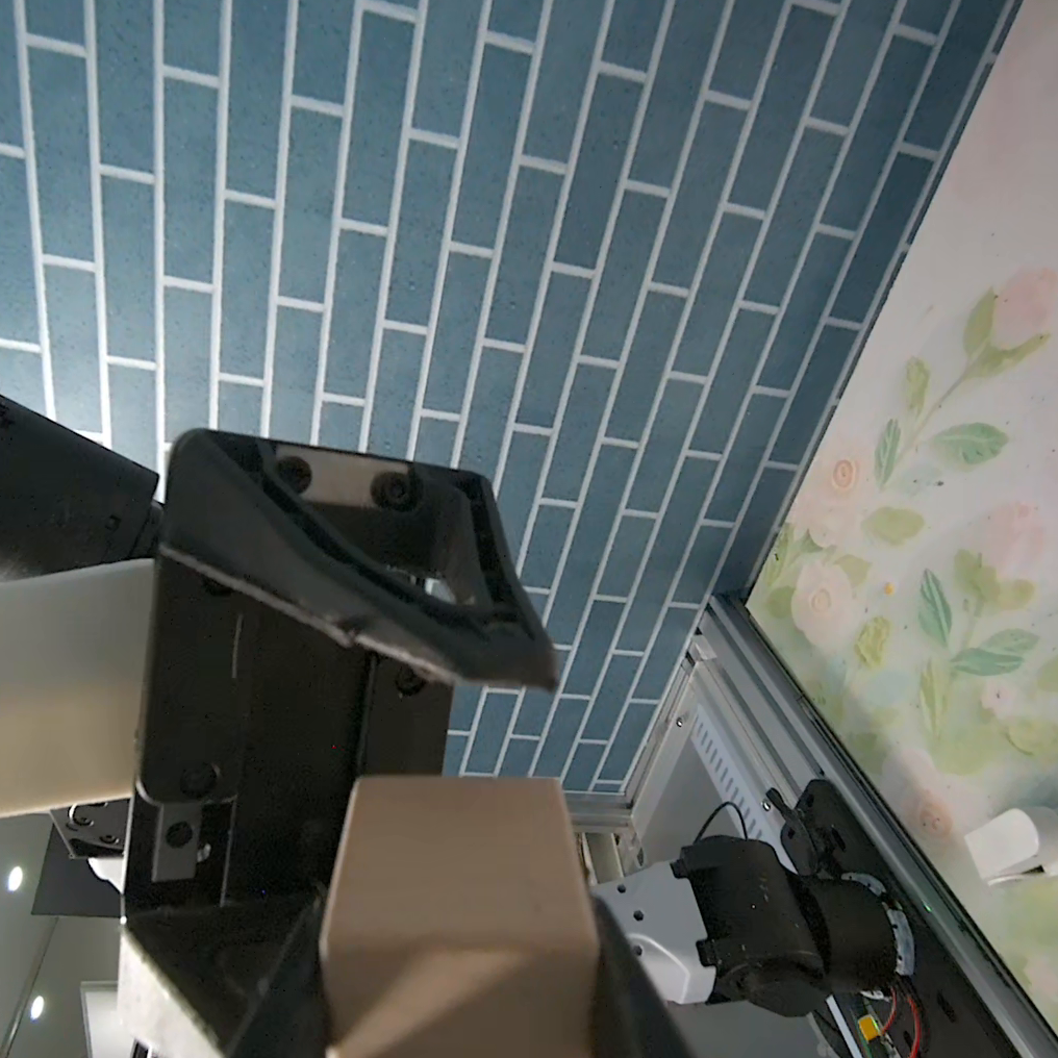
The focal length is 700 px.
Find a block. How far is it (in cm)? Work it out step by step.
Pixel: (461, 926)
Opposite edges: (321, 951), (598, 951)
Apparent size = 598 − 321 = 277 px
True size ≈ 2.8 cm
Depth = focal length × true size ÷ apparent size = 700 × 2.8 ÷ 277 = 7.1 cm
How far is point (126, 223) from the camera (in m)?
0.483
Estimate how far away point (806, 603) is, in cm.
57.7
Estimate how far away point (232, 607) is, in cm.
12.7
